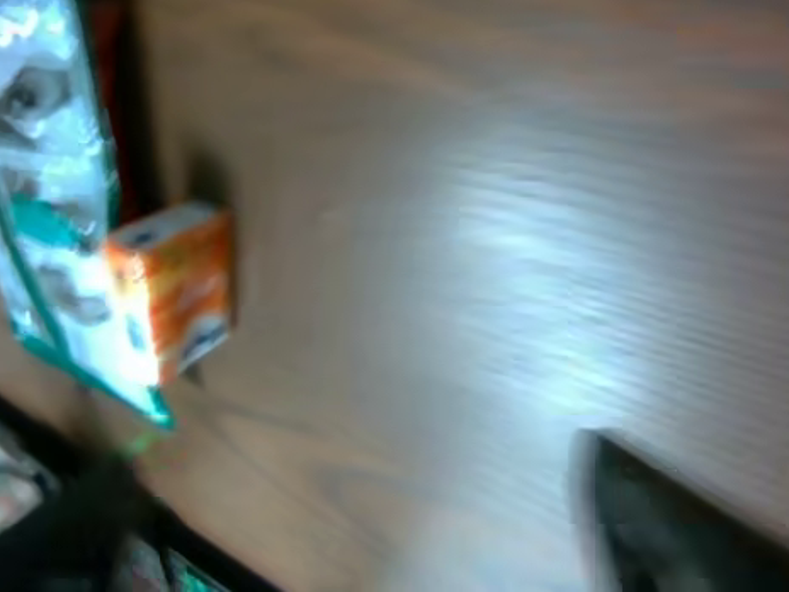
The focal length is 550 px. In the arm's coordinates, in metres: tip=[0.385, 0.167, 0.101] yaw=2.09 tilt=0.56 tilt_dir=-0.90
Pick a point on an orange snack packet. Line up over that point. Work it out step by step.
Orange snack packet: at (167, 250)
Where the gripper would land: (531, 245)
Error right in the picture ≈ -0.142 m
Error up in the picture ≈ -0.026 m
Picture right, in the arm's axes = (cos(yaw), sin(yaw)) = (cos(2.09), sin(2.09)) = (-0.496, 0.868)
Picture up, in the arm's axes = (-sin(yaw), cos(yaw)) = (-0.868, -0.496)
Move = error right * picture right + error up * picture up = -0.142 * (-0.496, 0.868) + (-0.026) * (-0.868, -0.496) = (0.093, -0.110) m
Target = tip + move = (0.385, 0.167) + (0.093, -0.110) = (0.478, 0.057) m
Length of the move = sqrt(0.093^2 + (-0.110)^2) = 0.144 m
Lined up to begin with (within 0.02 m)? 0.144 >= 0.02, so no
